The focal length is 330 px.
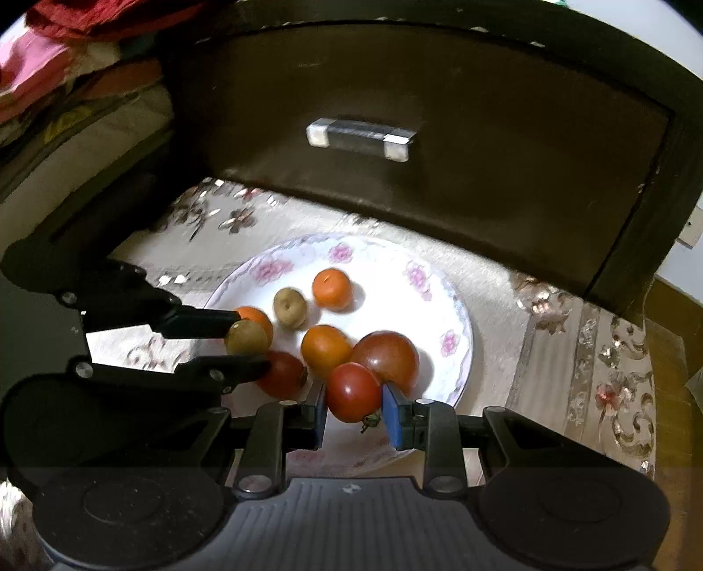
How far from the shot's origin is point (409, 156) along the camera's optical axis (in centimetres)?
23.8

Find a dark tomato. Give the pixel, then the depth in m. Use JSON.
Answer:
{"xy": [389, 358], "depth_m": 0.172}

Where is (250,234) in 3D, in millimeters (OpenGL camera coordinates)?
(-103, 74, -307)

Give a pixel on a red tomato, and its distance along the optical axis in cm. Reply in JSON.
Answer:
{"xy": [283, 373], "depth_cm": 18.2}

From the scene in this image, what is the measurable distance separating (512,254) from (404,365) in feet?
0.52

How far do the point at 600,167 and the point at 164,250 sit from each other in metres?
0.40

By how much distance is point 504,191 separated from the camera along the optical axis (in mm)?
219

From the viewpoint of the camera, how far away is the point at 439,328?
0.21 meters

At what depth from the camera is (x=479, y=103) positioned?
17.9cm

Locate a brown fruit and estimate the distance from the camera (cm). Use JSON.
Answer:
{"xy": [246, 337], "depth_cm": 18.0}

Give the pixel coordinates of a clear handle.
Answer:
(359, 139)

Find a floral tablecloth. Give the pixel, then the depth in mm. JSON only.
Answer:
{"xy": [606, 387], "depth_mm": 187}

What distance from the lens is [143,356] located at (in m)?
0.22

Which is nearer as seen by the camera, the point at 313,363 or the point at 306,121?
the point at 313,363

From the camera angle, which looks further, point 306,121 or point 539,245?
point 306,121

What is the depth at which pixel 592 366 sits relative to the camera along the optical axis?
0.20 metres

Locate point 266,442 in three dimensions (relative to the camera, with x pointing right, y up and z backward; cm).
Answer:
(-2.1, -3.2, -7.2)

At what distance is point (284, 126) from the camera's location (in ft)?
0.89

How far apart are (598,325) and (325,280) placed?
228 mm

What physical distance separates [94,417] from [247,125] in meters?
0.31

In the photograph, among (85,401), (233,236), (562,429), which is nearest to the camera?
(85,401)

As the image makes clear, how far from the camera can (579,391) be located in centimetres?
19.0
